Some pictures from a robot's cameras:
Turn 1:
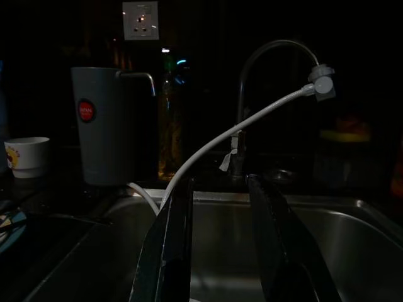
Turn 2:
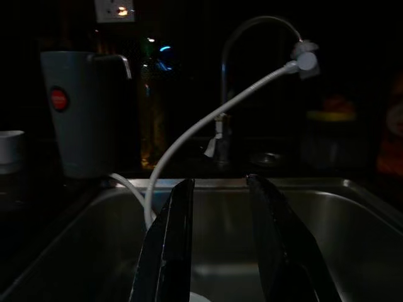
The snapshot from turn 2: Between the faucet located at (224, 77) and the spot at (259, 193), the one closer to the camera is the spot at (259, 193).
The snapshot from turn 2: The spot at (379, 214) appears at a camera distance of 409 mm.
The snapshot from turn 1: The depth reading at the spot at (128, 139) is 530 mm.
